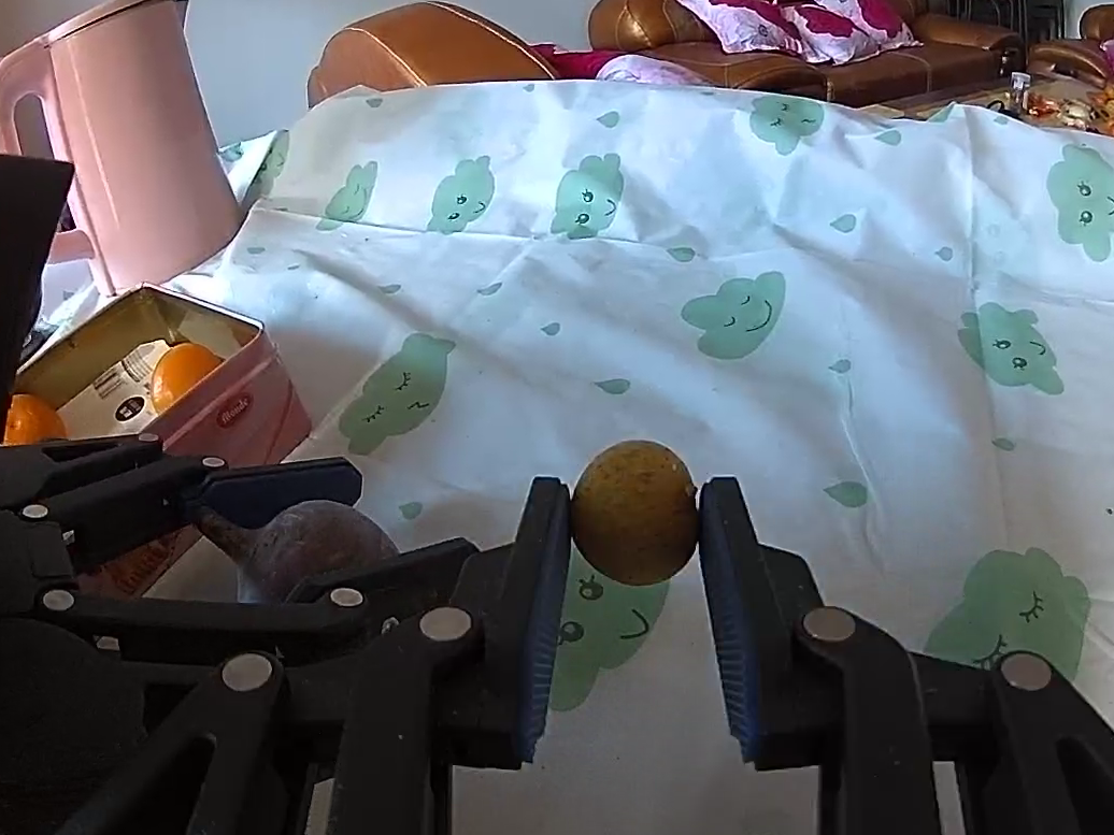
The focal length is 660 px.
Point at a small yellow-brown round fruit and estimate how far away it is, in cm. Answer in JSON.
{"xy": [634, 501], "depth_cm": 11.4}
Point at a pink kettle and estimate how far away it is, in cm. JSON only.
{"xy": [115, 84], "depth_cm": 33.3}
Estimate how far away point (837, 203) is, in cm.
33.1
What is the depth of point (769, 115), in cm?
35.4
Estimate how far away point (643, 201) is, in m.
0.370
